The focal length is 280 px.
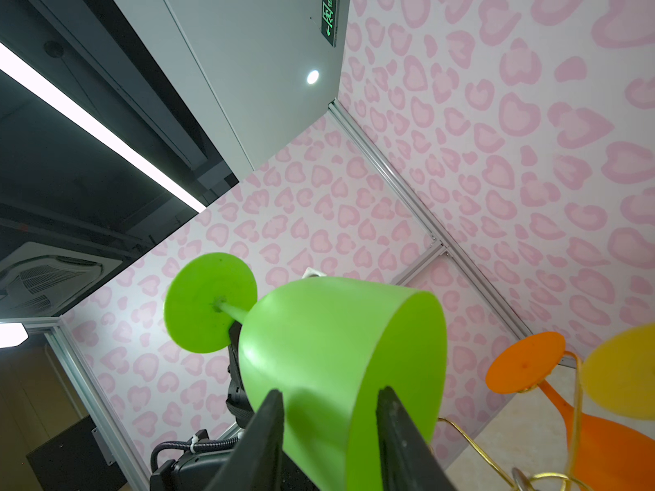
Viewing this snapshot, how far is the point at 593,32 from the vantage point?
12.97 inches

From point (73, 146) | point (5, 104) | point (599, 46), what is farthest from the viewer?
point (73, 146)

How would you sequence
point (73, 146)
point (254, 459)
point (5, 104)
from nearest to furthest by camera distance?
point (254, 459)
point (5, 104)
point (73, 146)

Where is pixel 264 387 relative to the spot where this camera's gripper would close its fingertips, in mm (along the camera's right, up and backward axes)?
(-25, -4, -19)

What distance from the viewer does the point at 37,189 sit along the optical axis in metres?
2.382

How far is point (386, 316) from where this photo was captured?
0.311ft

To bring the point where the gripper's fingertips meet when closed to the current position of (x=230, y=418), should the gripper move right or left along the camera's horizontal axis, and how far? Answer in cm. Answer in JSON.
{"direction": "left", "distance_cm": 26.6}

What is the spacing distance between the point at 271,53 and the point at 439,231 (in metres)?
1.844

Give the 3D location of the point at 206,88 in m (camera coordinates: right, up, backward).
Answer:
(-0.825, 1.001, -1.880)

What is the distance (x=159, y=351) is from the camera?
0.784m

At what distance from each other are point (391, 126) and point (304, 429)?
2.568 ft

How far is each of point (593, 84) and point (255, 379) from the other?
1.677 ft

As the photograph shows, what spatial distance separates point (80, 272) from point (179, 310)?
10.232ft

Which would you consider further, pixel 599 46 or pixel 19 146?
pixel 19 146

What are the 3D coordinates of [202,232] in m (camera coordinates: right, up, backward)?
(-0.388, 0.039, -0.856)

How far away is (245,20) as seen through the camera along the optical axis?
5.517 feet

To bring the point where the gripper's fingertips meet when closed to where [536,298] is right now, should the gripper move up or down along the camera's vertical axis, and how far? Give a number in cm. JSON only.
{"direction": "down", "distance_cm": 7.3}

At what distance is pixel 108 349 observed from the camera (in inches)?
30.63

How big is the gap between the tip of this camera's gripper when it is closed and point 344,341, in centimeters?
2.1

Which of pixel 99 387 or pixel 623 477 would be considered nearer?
pixel 623 477

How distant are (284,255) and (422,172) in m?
0.460

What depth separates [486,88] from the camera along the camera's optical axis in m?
0.481

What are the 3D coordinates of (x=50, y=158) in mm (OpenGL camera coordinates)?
(-2285, 678, -2270)

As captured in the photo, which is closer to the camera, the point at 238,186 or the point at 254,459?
the point at 254,459

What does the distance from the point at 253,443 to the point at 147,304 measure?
2.977ft

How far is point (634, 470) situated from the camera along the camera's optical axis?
0.661 feet

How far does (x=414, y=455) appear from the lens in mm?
64
